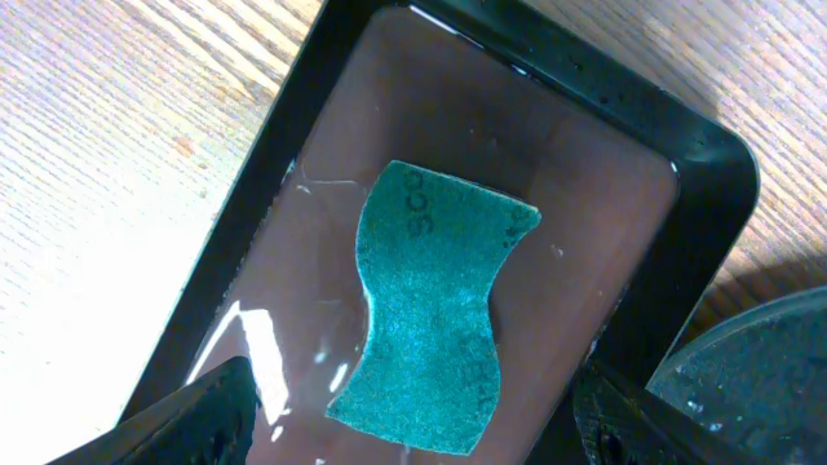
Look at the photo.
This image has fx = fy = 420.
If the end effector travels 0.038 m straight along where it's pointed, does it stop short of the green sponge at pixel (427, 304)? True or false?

True.

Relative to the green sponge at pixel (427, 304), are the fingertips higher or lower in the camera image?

Lower.

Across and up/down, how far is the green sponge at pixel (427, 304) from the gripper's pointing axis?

Right: 0.005 m, then down: 0.033 m.

